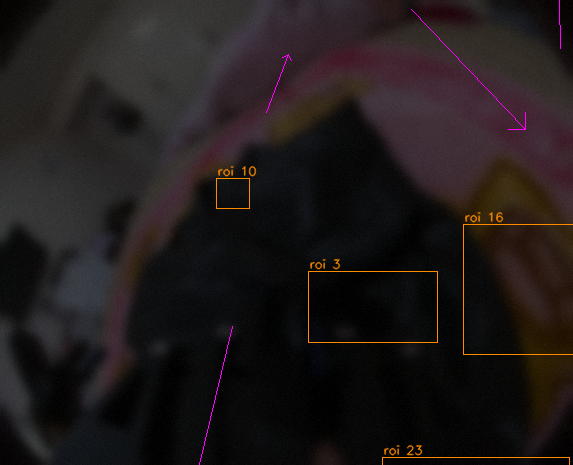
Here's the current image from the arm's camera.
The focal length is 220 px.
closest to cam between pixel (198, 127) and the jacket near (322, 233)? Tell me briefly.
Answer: The jacket near (322, 233), by the look of it.
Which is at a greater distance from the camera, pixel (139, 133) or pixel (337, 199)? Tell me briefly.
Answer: It would be pixel (139, 133).
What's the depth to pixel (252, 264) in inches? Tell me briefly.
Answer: Pixel (252, 264) sits about 6.0 inches away.
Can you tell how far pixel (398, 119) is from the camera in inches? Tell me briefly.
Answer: That's 7.8 inches.
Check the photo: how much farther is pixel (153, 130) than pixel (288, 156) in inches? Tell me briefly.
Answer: Just about 91.1 inches.
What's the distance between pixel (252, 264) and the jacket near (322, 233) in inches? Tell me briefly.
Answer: Best guess: 2.1 inches.
